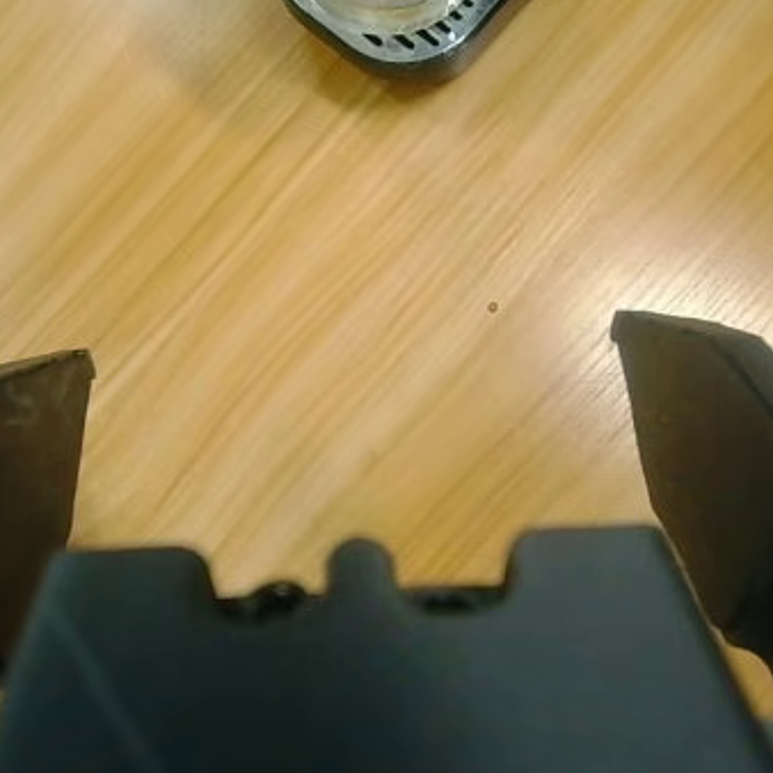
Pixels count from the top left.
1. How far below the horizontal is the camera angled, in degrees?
83
